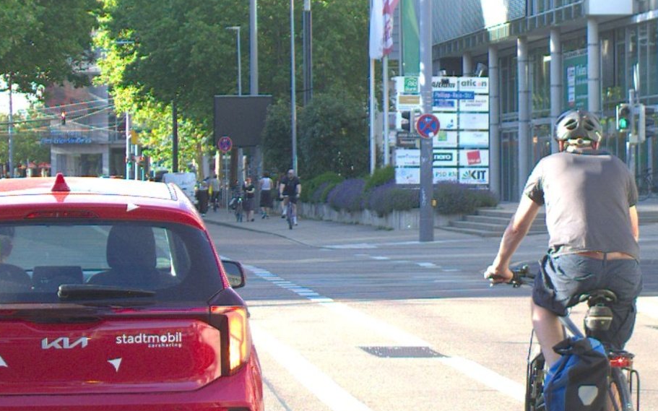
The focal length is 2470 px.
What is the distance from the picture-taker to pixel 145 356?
30.2 ft

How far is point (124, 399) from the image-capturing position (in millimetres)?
9227

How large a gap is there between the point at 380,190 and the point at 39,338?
212ft

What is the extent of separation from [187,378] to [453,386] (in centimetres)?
874

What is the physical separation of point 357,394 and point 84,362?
799 cm

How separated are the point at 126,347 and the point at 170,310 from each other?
21 cm

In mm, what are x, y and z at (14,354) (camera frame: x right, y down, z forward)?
(-1170, 549, 9171)

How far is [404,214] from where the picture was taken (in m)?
68.8

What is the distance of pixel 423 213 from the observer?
67222mm

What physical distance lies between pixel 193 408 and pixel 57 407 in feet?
1.67

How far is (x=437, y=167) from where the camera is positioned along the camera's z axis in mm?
68071

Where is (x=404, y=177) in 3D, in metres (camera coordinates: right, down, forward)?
(2.19, -0.82, 72.35)

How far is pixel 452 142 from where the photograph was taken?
59.6 metres

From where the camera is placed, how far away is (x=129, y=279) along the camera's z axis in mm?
9311

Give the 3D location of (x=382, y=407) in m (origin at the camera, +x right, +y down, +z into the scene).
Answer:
(0.35, 1.31, 16.18)

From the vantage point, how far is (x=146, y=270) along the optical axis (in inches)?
370

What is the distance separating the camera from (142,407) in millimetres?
9234
